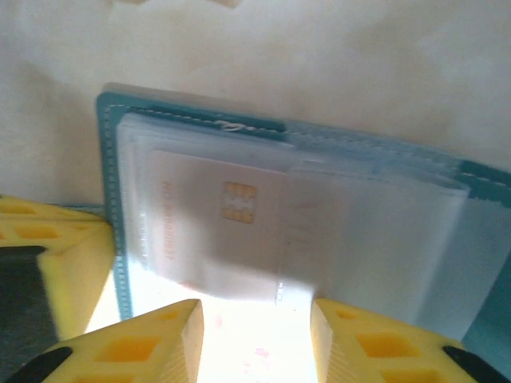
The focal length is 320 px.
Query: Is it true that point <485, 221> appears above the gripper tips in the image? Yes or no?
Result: yes
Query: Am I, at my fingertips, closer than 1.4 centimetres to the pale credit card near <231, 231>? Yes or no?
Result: no
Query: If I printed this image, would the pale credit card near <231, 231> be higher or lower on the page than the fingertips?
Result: higher
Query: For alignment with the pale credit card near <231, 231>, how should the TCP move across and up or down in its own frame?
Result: 0.7 centimetres to the left, 2.4 centimetres up
